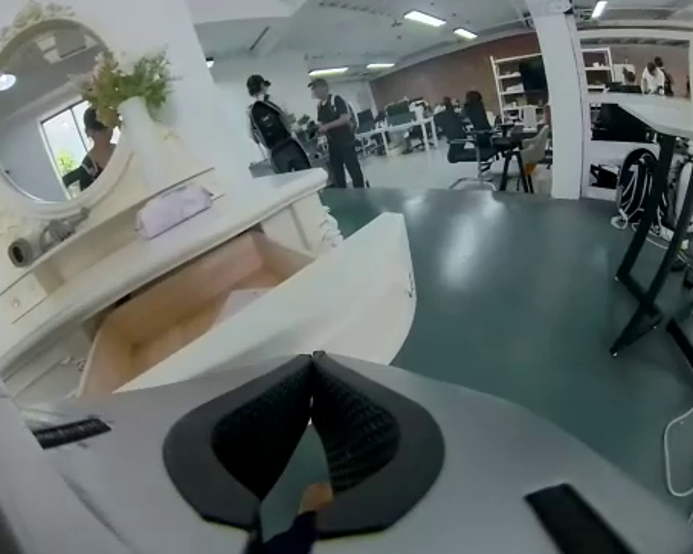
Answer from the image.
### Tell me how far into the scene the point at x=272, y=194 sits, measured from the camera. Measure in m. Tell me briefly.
The point at x=272, y=194 sits 0.338 m from the camera.

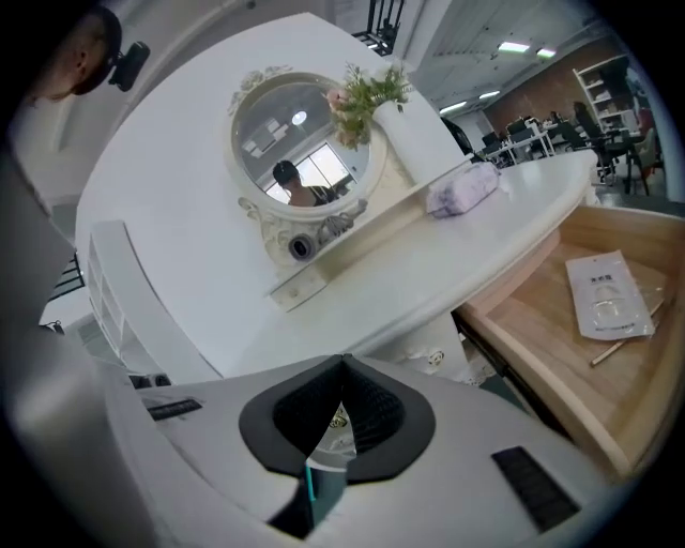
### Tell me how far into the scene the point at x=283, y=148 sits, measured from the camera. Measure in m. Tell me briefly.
The point at x=283, y=148 sits 0.470 m from the camera.

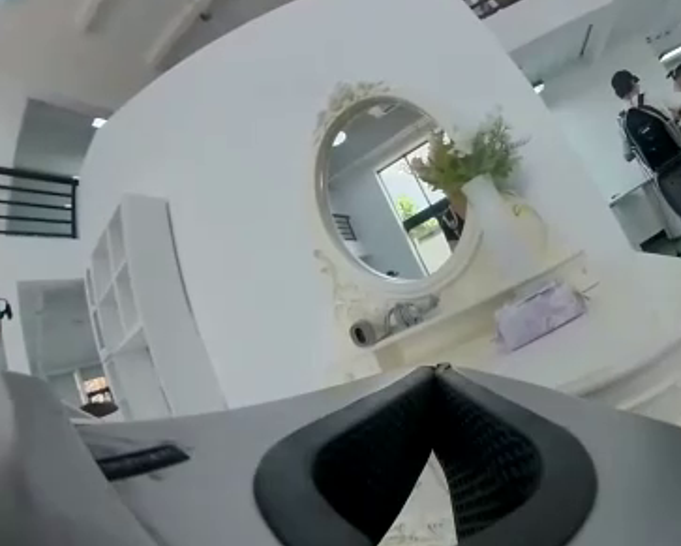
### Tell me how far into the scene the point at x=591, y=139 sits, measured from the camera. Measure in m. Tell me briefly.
The point at x=591, y=139 sits 2.082 m from the camera.

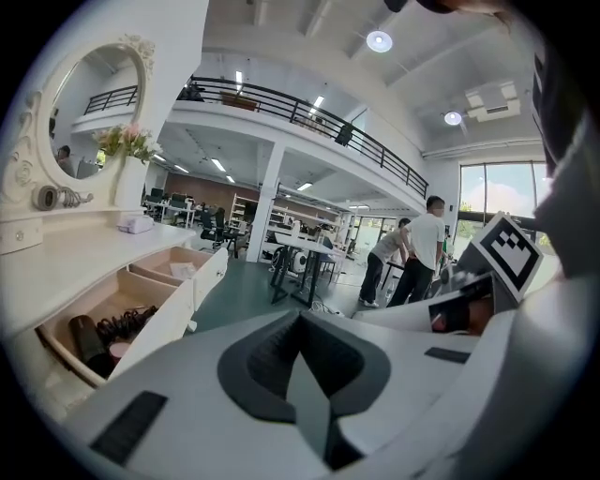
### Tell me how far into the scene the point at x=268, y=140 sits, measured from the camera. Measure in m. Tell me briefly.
The point at x=268, y=140 sits 2.310 m from the camera.

